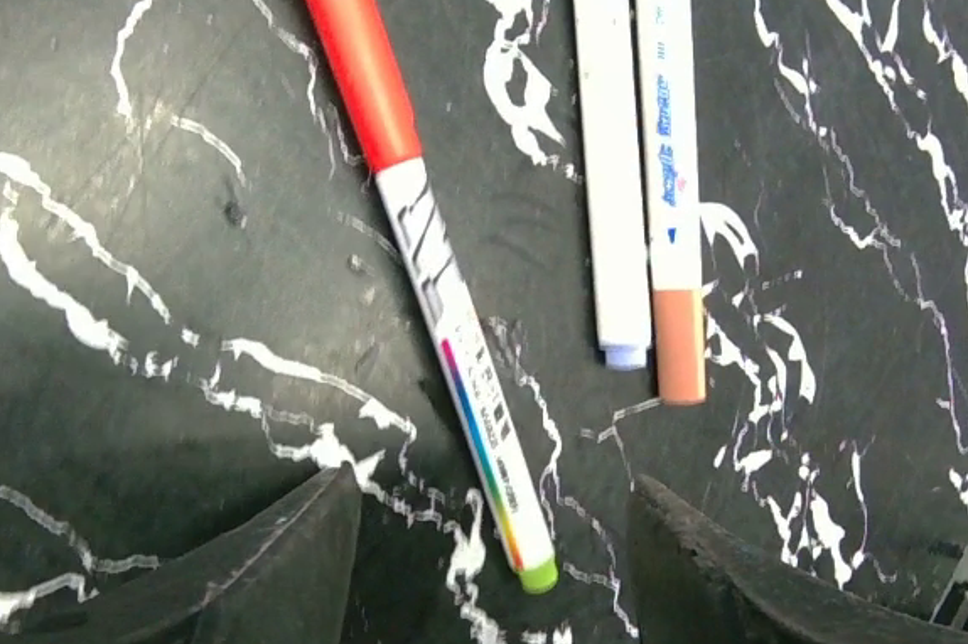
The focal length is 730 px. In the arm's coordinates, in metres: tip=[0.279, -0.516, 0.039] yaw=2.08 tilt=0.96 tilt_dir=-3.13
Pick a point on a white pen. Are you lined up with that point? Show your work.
White pen: at (601, 53)
Spot straight below the gripper: (442, 475)
Error right in the picture ≈ 0.037 m
Error up in the picture ≈ 0.097 m
Picture right, in the arm's axes = (cos(yaw), sin(yaw)) = (cos(2.08), sin(2.08)) = (-0.487, 0.873)
Picture up, in the arm's axes = (-sin(yaw), cos(yaw)) = (-0.873, -0.487)
Move = error right × picture right + error up × picture up = 0.037 × (-0.487, 0.873) + 0.097 × (-0.873, -0.487) = (-0.103, -0.015) m
New position = tip + move = (0.279, -0.516) + (-0.103, -0.015) = (0.176, -0.531) m
Length of the move = √((-0.103)² + (-0.015)²) = 0.104 m
Lined up (within 0.02 m)? 0.104 ≥ 0.02, so no
